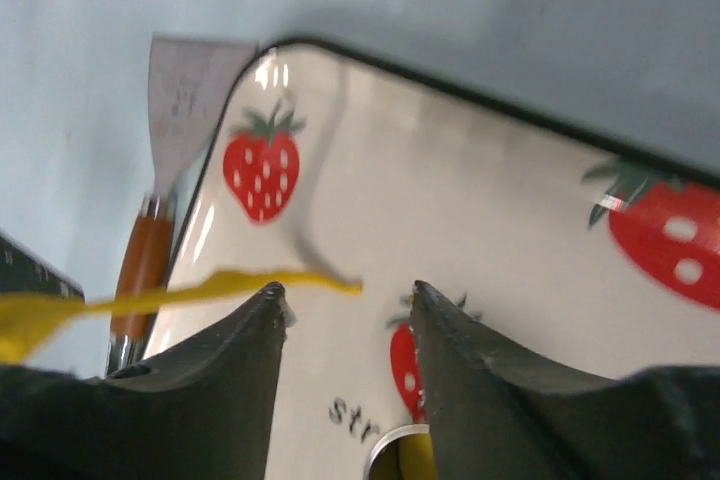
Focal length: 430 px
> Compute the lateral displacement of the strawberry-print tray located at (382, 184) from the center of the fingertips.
16 millimetres to the right
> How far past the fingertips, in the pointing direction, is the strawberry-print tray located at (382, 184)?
69 millimetres
